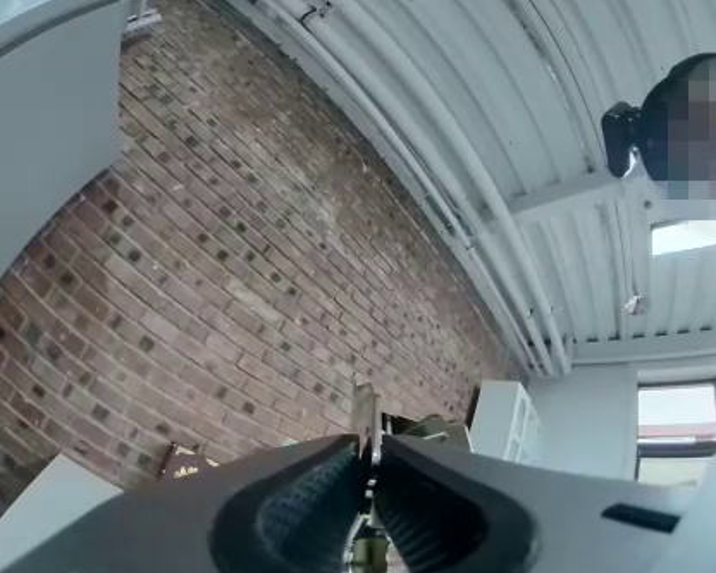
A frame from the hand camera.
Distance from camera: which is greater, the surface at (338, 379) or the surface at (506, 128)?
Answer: surface at (506, 128)
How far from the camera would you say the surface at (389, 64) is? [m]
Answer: 1.13
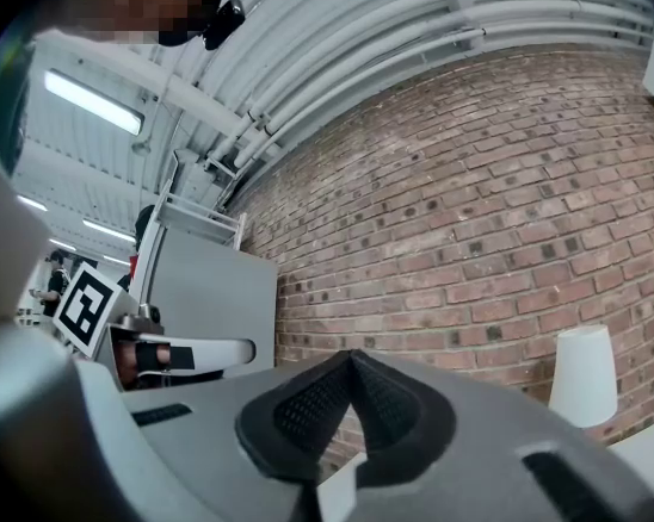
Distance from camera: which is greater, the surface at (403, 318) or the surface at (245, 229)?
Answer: surface at (245, 229)
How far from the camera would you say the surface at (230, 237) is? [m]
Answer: 1.42
